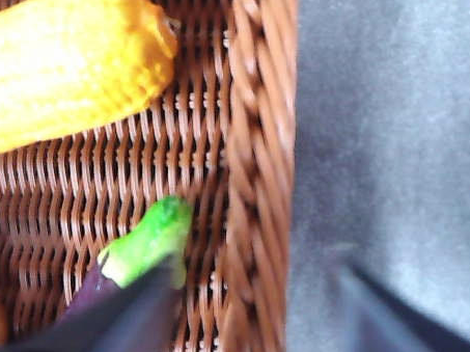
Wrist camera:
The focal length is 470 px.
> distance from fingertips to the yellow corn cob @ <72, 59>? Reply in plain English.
Measured at the fingertips, my distance to the yellow corn cob @ <72, 59> is 7.8 cm.
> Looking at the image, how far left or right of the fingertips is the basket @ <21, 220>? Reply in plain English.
Compared with the fingertips, the basket @ <21, 220> sits off to the side by 9.5 cm left.
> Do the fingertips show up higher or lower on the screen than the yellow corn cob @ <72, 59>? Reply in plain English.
In the camera image, the fingertips appear lower than the yellow corn cob @ <72, 59>.
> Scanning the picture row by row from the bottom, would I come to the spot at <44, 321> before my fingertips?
Yes.
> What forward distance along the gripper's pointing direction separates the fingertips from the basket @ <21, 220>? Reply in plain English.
The forward distance from the fingertips along the gripper's pointing direction to the basket @ <21, 220> is 5.2 cm.
